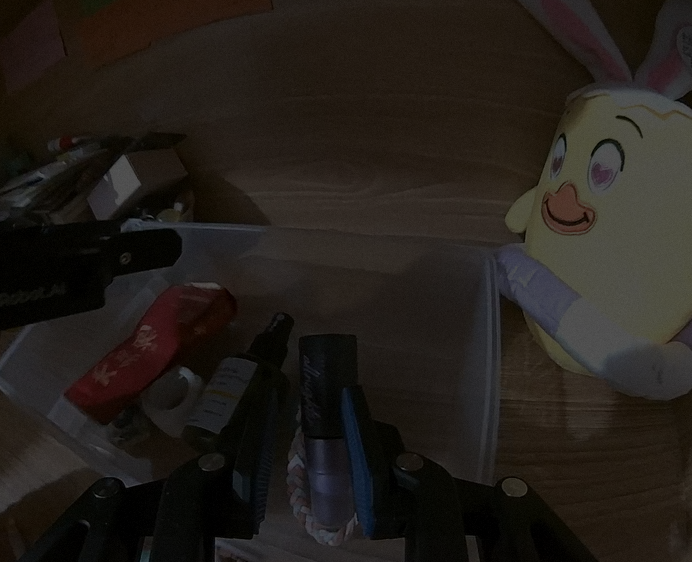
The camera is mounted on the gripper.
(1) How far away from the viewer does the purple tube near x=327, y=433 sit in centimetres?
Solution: It's 12.8 centimetres away.
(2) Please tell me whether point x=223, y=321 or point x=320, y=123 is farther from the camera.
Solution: Point x=320, y=123.
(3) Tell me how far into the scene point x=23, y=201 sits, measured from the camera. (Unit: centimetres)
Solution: Depth: 18.9 centimetres.
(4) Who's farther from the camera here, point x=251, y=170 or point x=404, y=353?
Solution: Point x=251, y=170 lies farther out.
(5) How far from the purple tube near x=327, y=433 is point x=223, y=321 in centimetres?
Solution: About 12.4 centimetres.
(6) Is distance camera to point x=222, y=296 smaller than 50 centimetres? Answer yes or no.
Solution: Yes
